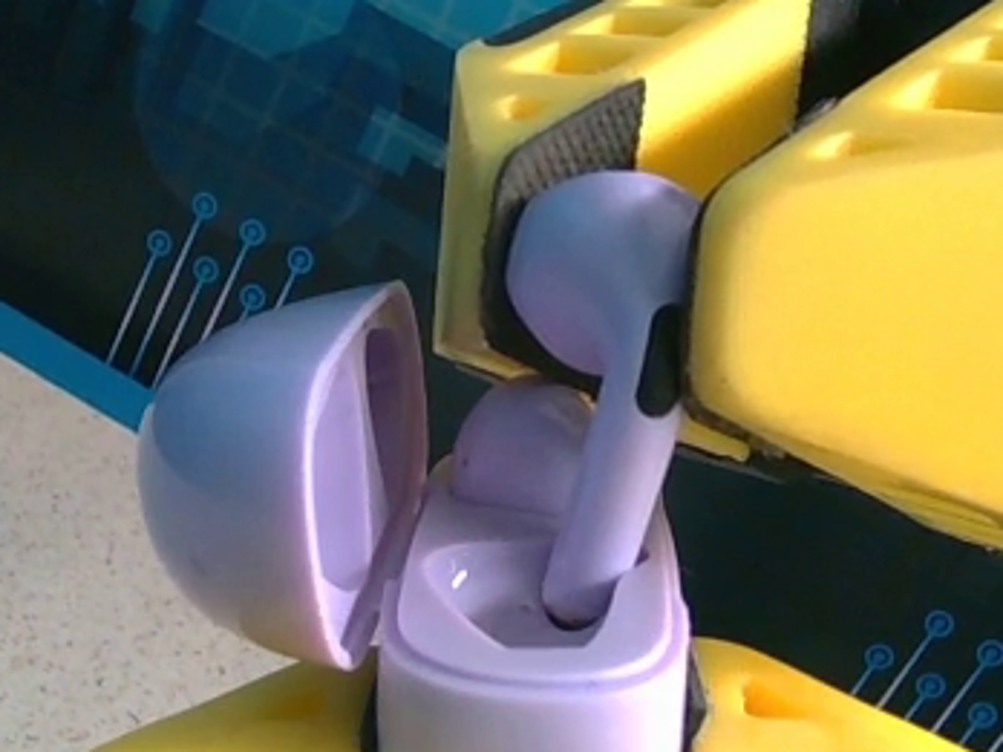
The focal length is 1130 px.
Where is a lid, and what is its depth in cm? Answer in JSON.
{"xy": [286, 436], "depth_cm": 6.8}
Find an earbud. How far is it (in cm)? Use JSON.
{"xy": [606, 240], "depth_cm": 7.9}
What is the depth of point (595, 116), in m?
0.092
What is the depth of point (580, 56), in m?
0.111
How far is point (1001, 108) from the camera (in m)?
0.087
